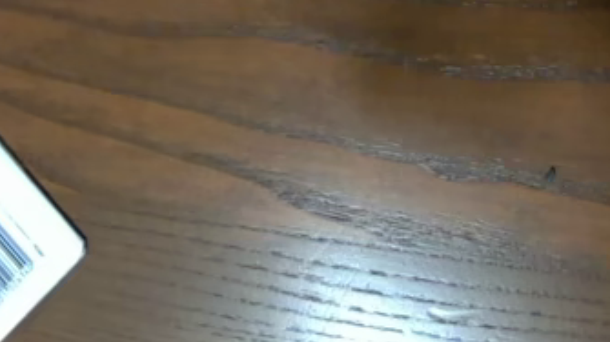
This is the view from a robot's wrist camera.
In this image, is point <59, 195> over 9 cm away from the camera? Yes.
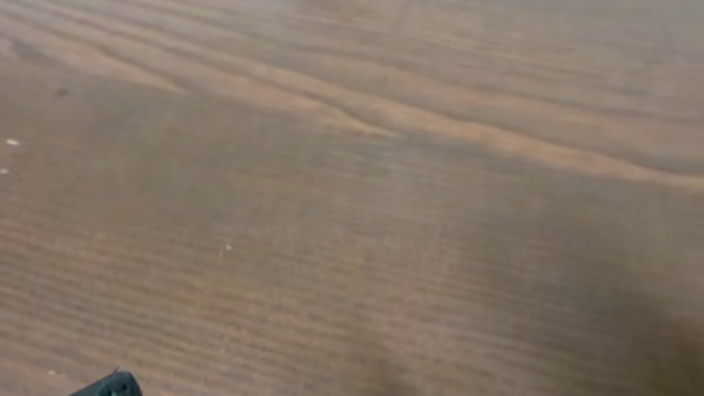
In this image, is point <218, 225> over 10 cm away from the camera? Yes.
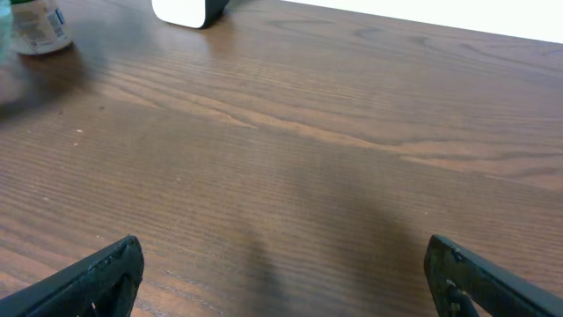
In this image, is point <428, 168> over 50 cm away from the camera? No.
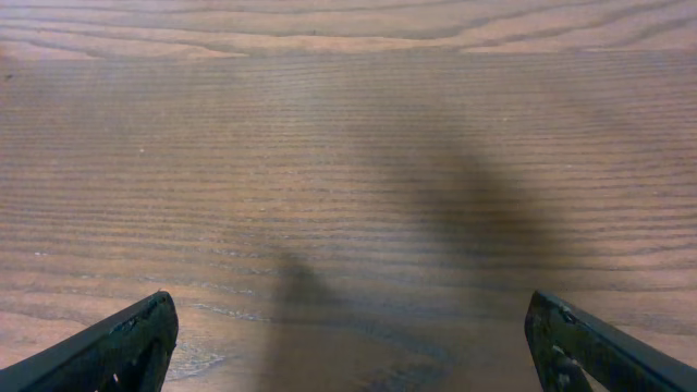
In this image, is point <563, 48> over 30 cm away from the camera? No.
